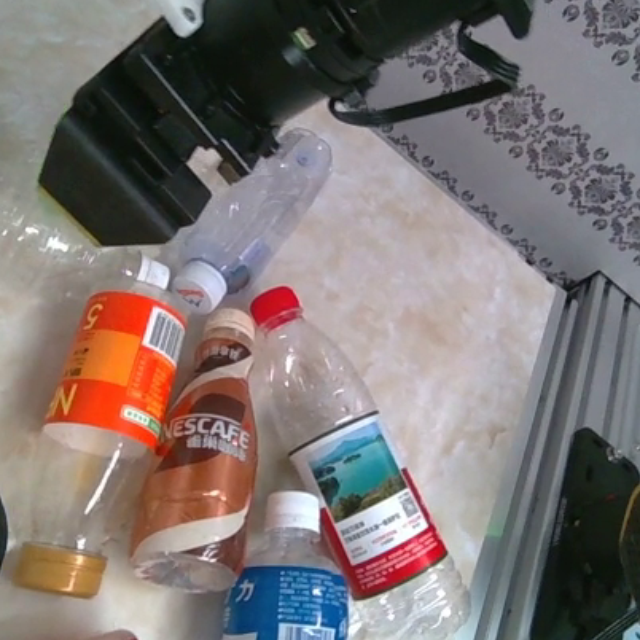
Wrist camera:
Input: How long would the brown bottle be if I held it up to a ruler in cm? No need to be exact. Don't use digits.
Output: Sixteen centimetres
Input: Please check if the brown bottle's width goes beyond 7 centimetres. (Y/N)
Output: N
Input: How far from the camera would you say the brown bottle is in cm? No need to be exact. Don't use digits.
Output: Twenty-nine centimetres
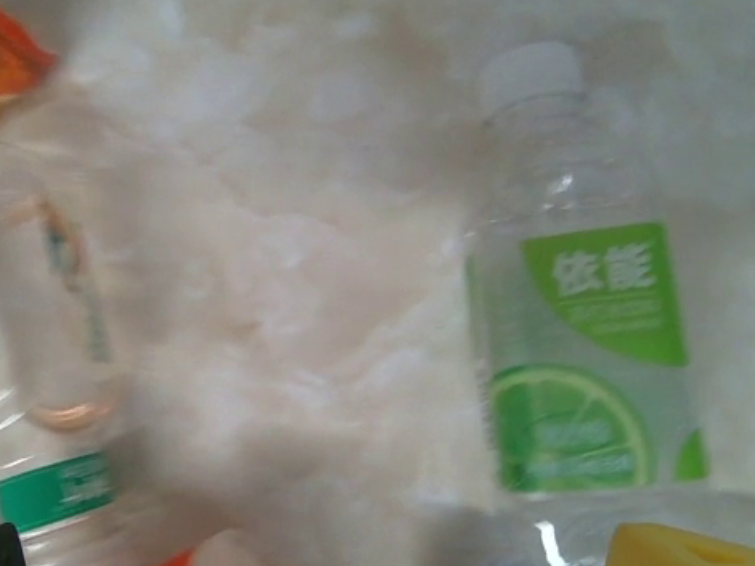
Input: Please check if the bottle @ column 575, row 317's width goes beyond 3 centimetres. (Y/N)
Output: Y
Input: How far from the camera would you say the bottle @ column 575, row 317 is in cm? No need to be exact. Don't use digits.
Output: Seventeen centimetres
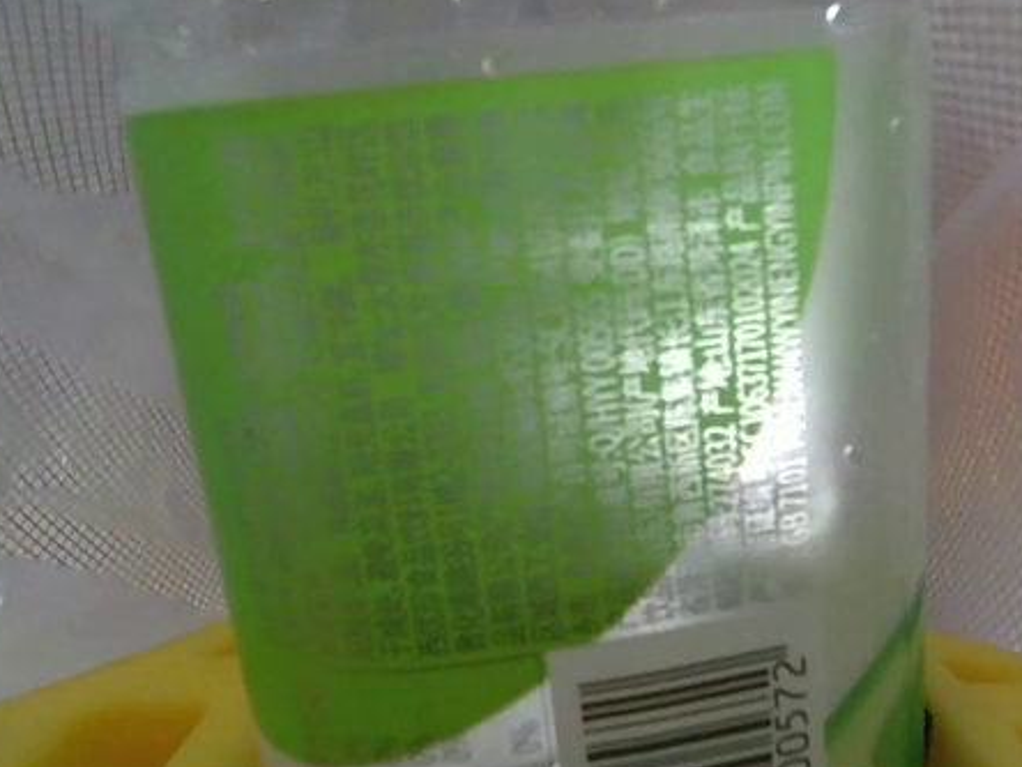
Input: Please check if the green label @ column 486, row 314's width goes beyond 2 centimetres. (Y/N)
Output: Y
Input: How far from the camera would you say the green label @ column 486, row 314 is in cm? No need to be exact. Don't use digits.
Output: Five centimetres
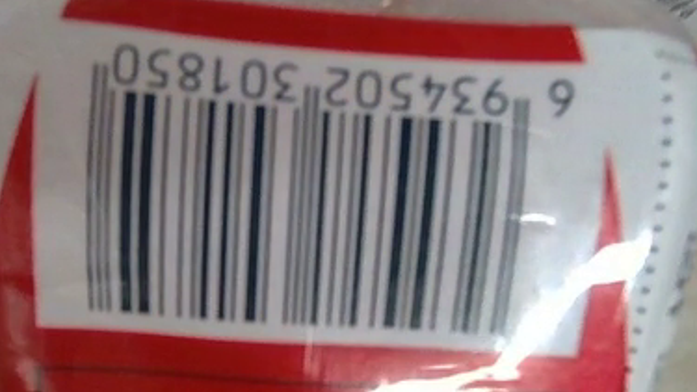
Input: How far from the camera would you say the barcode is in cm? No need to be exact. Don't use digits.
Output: Four centimetres
